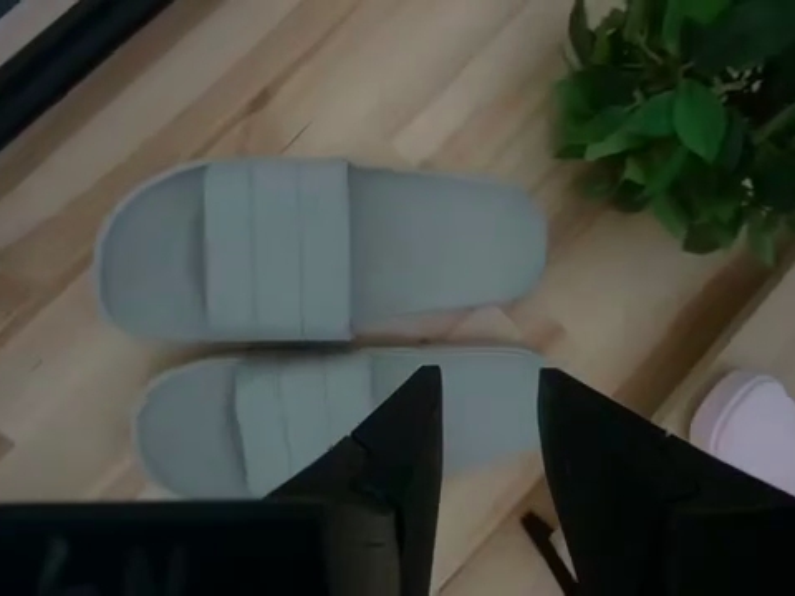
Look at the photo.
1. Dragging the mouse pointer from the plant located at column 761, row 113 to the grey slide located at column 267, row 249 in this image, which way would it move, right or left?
left
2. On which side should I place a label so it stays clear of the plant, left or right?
left
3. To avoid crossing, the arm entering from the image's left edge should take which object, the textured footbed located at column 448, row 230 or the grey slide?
the grey slide
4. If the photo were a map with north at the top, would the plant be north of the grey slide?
yes
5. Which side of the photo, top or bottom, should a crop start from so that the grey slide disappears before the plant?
bottom
